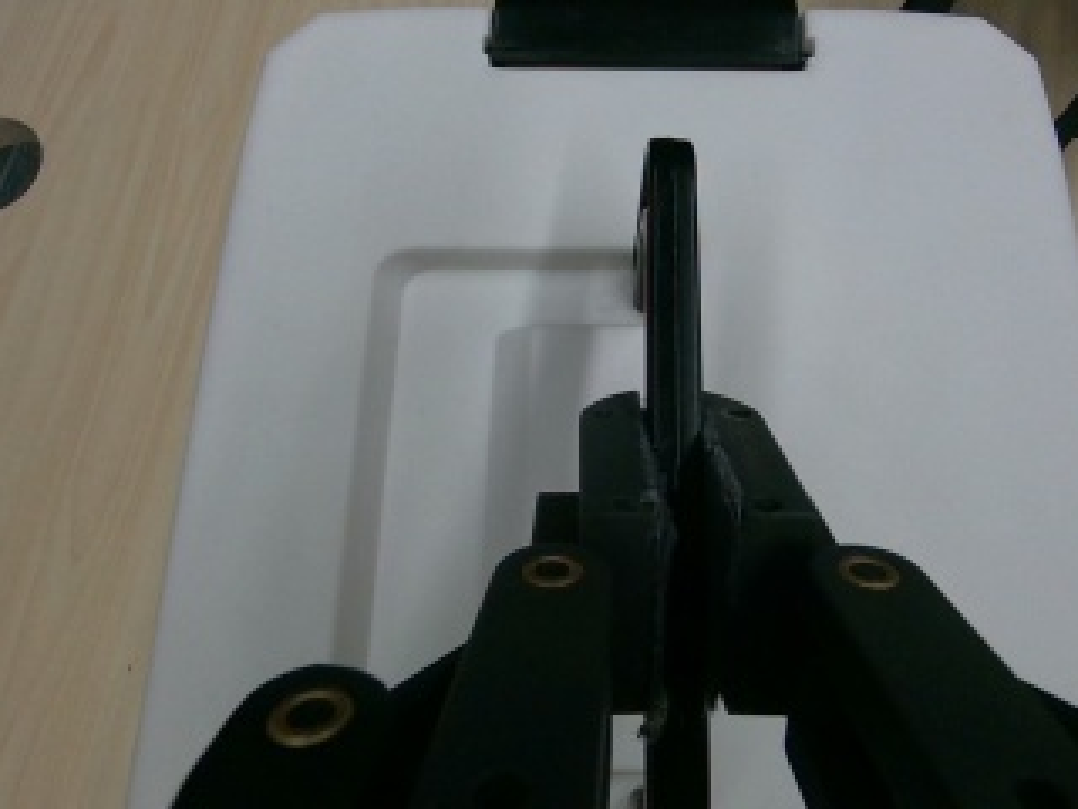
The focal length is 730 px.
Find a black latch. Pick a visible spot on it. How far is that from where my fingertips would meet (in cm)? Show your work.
Where the fingertips would meet: at (666, 446), depth ≈ 11.2 cm
Black latch: at (702, 35), depth ≈ 14.4 cm
Ahead = object depth - fingertip depth = 14.4 - 11.2 = 3.2 cm
Right of the fingertips ≈ 1.0 cm
Down from the fingertips ≈ -8.0 cm
Total distance = √(ahead² + right² + down²) = √(3.2² + 1.0² + (-8.0)²) = 8.7 cm
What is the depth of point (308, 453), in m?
0.124
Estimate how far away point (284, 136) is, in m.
0.148
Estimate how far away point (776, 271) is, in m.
0.137
